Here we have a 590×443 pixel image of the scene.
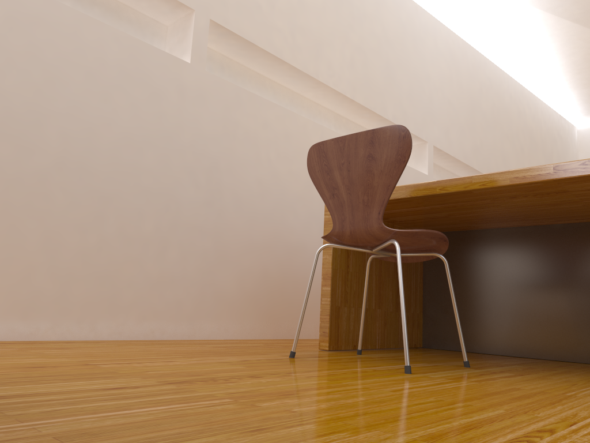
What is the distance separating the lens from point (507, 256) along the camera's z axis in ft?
7.41

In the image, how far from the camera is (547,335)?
210cm

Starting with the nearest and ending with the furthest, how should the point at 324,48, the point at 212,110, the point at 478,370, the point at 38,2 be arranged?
1. the point at 478,370
2. the point at 38,2
3. the point at 212,110
4. the point at 324,48

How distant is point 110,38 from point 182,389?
1598 millimetres

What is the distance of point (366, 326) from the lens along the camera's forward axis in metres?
2.13

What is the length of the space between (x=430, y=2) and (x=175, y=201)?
3.33 metres

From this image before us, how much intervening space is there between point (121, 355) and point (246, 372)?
16.7 inches

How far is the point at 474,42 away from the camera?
200 inches

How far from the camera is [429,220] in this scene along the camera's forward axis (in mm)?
2214

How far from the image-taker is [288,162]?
2718mm

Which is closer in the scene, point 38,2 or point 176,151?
point 38,2

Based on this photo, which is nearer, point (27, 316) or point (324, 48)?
point (27, 316)

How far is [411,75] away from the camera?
3799mm

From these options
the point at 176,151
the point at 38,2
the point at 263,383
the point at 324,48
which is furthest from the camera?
the point at 324,48

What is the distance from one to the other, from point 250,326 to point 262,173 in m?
0.76

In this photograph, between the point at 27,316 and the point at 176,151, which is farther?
the point at 176,151

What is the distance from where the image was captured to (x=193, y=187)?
7.37 feet

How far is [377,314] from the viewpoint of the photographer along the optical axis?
2.20 metres

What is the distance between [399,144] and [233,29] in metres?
1.40

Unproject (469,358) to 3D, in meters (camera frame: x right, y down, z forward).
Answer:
(0.67, 0.52, 1.95)

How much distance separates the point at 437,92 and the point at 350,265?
2.53 m

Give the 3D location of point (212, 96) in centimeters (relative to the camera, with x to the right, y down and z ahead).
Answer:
(-38, -58, 237)

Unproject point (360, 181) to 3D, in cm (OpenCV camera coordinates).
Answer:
(20, -12, 154)
